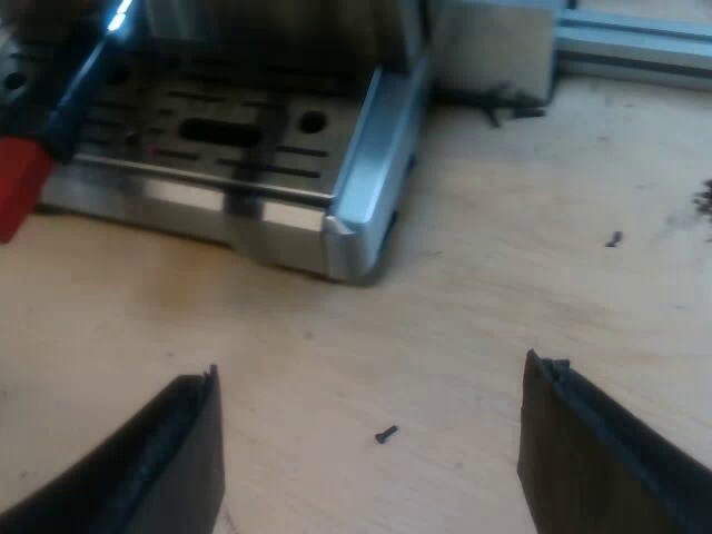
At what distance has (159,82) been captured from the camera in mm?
449

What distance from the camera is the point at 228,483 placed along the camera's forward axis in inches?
14.77

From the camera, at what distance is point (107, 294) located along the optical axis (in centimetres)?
45.5

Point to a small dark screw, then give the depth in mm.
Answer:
(386, 434), 374 mm

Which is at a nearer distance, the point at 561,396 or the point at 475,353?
the point at 561,396

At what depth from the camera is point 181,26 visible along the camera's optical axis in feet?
1.503

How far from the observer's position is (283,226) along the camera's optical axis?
15.17 inches

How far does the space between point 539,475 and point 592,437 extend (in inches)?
0.99

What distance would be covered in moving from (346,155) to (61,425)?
23.3 centimetres

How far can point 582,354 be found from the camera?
384 mm

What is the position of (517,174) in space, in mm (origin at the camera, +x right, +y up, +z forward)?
(102, 70, 456)

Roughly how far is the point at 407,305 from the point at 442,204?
8.0 cm

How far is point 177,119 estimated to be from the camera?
427 mm

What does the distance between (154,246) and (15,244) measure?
106mm

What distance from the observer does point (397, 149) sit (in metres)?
0.411

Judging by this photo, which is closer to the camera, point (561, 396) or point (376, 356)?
point (561, 396)

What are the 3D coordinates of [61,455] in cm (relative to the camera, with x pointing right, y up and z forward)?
(-17.7, -10.3, 39.8)

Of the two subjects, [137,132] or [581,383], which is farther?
[137,132]
